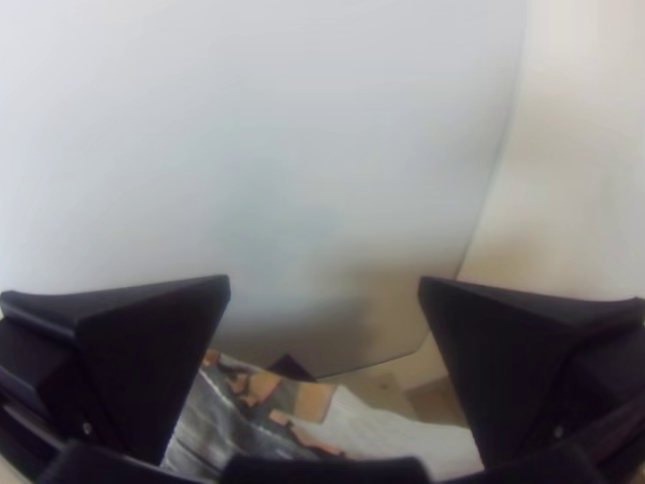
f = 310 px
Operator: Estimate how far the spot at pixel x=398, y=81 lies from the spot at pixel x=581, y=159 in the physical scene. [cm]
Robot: 35.0 cm
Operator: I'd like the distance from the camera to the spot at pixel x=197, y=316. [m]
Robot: 0.080 m
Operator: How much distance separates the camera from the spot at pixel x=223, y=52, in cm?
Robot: 27.3 cm
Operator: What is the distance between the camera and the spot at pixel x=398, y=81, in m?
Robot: 0.350 m
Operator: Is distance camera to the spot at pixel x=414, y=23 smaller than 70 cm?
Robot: yes
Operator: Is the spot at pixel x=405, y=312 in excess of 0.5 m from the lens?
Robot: yes
